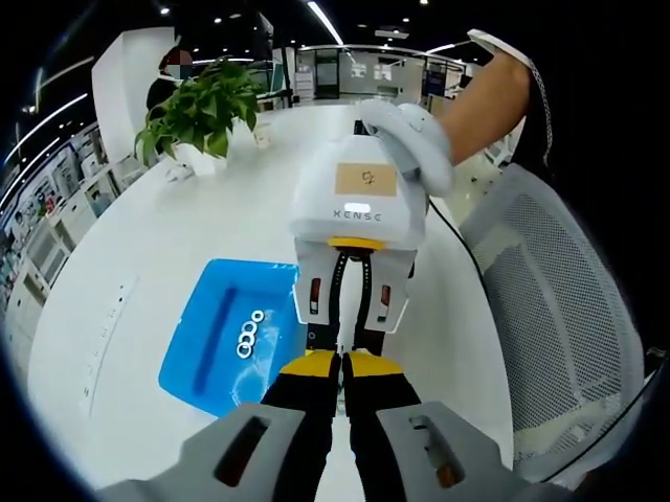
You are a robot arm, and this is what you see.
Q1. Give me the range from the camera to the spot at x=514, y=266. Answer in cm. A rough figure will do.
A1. 26

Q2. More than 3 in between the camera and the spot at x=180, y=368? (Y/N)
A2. Y

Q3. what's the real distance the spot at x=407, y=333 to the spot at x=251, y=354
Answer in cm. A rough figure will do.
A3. 17

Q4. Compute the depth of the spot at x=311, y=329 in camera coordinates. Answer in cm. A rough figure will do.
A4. 16

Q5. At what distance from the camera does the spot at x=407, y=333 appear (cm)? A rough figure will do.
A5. 23

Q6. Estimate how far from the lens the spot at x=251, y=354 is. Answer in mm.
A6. 210

